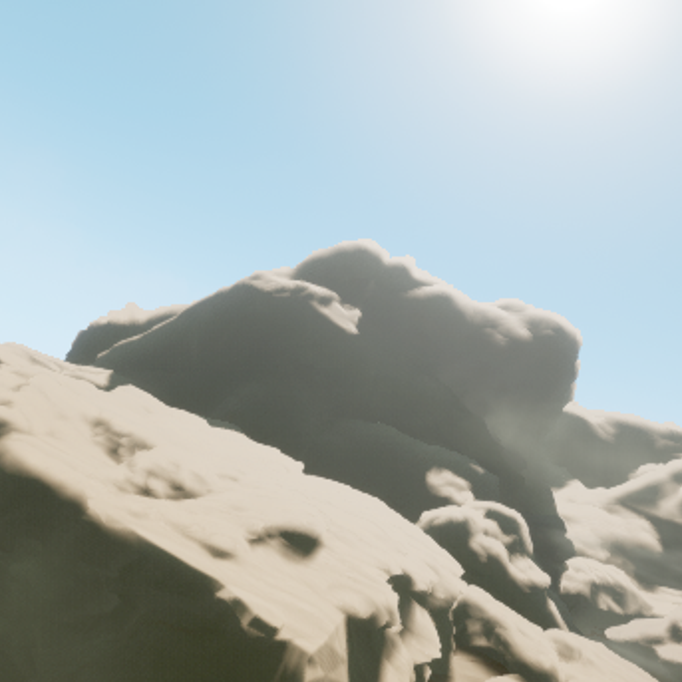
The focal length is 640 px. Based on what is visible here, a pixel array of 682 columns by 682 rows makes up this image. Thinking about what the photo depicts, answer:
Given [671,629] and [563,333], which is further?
[563,333]

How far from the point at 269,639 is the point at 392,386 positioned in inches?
1842

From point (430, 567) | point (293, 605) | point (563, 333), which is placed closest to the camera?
point (293, 605)

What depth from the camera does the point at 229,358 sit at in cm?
5965

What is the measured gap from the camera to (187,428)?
32.9m

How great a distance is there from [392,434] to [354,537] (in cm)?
3040

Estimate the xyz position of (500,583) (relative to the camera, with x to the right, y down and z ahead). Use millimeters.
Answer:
(9448, 14944, 39173)

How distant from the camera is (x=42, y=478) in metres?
21.1

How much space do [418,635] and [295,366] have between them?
3595cm

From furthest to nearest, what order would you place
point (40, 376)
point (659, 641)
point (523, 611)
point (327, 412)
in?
point (327, 412) → point (659, 641) → point (523, 611) → point (40, 376)

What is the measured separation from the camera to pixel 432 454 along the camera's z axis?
5318 centimetres

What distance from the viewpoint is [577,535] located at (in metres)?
72.8

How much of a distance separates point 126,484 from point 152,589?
217 inches

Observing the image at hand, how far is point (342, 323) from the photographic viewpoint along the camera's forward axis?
6206cm

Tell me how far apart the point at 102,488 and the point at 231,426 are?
25.0m

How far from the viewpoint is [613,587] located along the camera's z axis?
65086 millimetres

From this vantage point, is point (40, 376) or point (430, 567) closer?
point (40, 376)

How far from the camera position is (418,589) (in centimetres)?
2728

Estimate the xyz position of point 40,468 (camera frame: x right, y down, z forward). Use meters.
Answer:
(-10.67, 4.56, 21.27)

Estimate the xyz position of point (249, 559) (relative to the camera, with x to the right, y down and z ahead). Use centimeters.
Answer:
(-323, 759, 2125)

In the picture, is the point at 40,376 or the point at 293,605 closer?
the point at 293,605

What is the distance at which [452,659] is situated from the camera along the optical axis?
28635 millimetres

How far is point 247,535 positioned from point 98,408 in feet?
34.1
